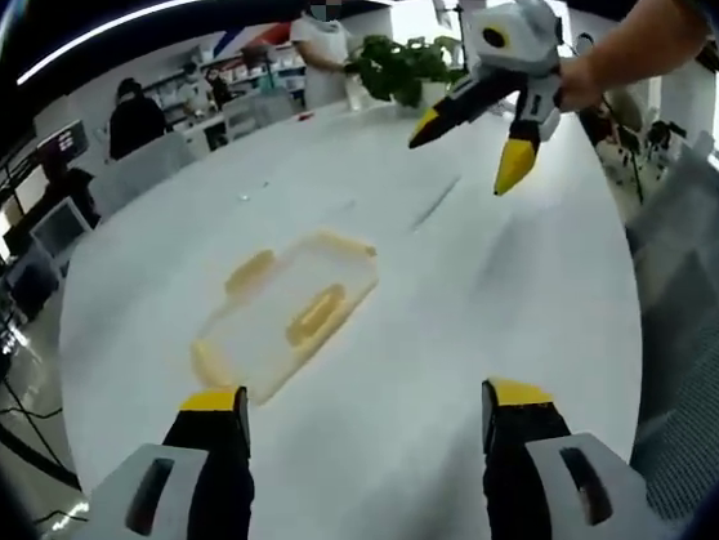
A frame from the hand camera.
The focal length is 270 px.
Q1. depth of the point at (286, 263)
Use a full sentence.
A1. The range from the camera to the point at (286, 263) is 28.7 centimeters.

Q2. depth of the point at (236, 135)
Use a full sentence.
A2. The range from the camera to the point at (236, 135) is 237.1 centimeters.

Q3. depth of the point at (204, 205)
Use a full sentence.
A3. The range from the camera to the point at (204, 205) is 46.0 centimeters.

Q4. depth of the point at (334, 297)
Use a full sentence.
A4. The range from the camera to the point at (334, 297) is 20.7 centimeters.

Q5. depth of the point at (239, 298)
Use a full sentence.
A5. The range from the camera to the point at (239, 298) is 25.4 centimeters.

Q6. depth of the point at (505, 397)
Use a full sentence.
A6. The range from the camera to the point at (505, 397) is 8.6 centimeters.

